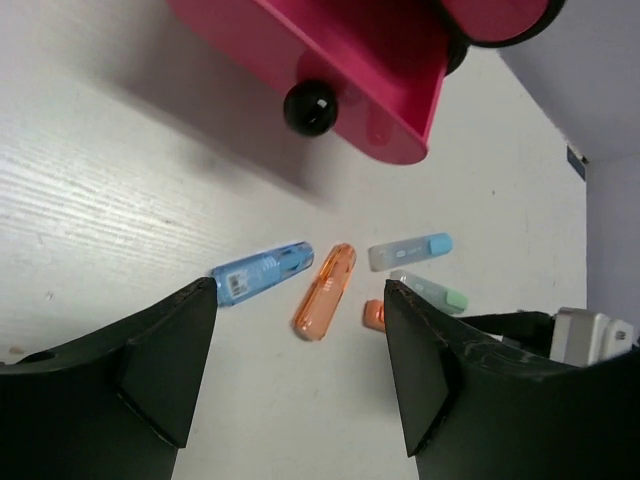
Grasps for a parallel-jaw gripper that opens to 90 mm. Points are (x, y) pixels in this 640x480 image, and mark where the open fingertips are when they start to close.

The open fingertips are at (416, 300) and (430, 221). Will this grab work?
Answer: Yes

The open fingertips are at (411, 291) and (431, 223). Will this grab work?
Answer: Yes

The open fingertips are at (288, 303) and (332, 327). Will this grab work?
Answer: Yes

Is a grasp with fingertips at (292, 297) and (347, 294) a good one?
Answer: Yes

